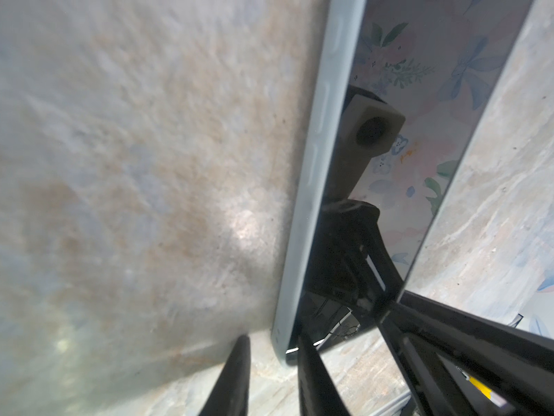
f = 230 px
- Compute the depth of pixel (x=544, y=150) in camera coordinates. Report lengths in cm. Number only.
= 16.7
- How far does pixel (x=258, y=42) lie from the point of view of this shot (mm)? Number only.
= 54
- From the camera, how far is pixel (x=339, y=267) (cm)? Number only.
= 9.4
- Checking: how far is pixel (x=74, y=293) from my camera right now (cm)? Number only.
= 5.6
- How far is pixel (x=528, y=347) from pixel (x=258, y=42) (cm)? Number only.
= 14.5
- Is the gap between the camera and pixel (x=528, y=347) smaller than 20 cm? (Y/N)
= Y
